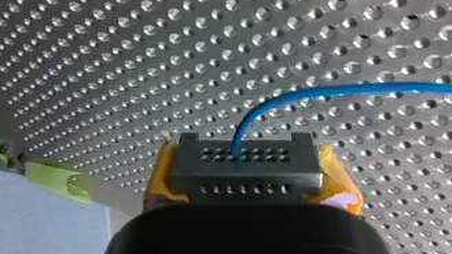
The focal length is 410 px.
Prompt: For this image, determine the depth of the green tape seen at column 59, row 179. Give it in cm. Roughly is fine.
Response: It's roughly 49 cm from the lens.

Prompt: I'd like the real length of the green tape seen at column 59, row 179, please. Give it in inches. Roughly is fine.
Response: About 3 in, I think.

